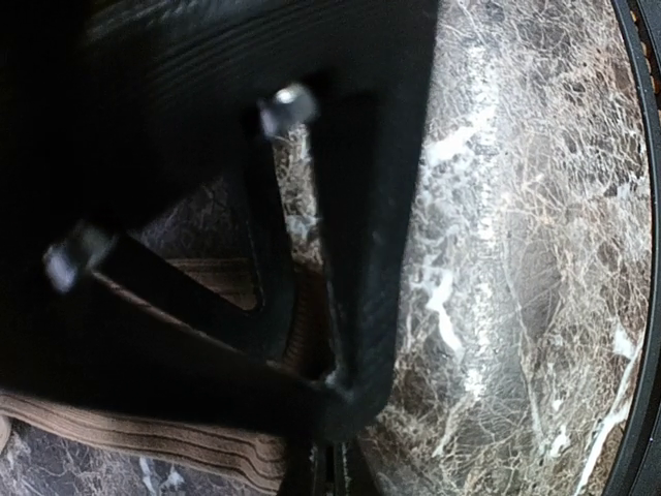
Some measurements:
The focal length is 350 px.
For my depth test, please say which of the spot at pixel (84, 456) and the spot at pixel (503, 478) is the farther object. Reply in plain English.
The spot at pixel (84, 456), it's more distant.
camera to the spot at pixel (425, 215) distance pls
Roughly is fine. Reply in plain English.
About 100 millimeters from the camera.
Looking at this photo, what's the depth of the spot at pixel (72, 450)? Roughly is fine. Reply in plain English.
Its depth is about 116 millimeters.
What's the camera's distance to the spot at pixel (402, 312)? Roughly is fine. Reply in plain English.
About 100 millimeters from the camera.
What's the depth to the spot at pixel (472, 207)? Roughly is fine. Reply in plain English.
Close to 98 millimeters.
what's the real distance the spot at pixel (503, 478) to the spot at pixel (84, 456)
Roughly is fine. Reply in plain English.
Somewhere around 172 millimeters.
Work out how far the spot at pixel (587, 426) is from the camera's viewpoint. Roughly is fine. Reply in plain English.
91 millimeters.
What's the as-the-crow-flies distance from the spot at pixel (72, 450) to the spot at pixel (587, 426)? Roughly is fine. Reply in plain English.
Best guess: 212 millimeters.
